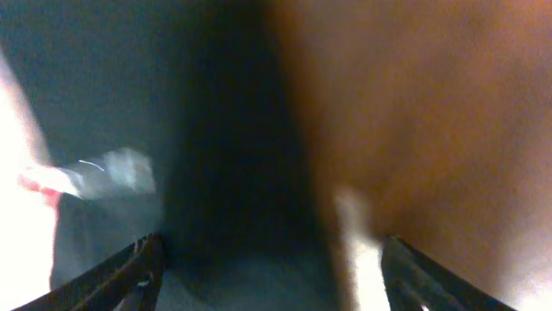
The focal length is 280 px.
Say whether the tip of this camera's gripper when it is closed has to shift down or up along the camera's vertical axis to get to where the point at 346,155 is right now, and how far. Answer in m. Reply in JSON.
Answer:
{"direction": "up", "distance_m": 0.035}

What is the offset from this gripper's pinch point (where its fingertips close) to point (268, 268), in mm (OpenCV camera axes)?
(-2, 9, 13)

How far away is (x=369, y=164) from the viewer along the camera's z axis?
0.10 metres

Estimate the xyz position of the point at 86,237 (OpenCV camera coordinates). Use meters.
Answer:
(-0.080, 0.035, 0.118)

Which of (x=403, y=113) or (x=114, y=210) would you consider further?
(x=114, y=210)

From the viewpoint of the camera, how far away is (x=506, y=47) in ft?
0.25

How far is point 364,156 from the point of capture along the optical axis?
9.8 cm

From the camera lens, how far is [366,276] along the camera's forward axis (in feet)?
0.34

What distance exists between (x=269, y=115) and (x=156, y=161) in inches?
1.86

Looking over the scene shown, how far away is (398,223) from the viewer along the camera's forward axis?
0.313 feet

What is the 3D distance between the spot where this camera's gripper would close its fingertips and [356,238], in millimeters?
32

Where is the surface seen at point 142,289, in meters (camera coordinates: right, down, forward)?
(-0.039, 0.040, 0.082)

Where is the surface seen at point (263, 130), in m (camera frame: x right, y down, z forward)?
(-0.004, -0.009, 0.102)

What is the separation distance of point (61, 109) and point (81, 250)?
0.198 ft

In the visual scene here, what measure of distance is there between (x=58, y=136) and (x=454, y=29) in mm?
149

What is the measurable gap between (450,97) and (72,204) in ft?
0.49

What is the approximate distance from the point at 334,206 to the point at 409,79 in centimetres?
5.0

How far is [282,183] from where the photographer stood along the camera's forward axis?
0.10 metres

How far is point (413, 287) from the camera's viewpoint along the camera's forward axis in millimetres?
74

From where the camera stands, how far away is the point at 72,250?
12.1 cm

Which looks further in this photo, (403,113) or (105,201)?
(105,201)

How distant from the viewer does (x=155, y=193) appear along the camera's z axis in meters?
0.11

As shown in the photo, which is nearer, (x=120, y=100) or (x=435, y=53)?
(x=435, y=53)

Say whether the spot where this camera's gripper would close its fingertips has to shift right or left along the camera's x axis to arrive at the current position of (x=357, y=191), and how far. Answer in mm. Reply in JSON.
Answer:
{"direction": "right", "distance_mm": 31}

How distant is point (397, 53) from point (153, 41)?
0.09 meters
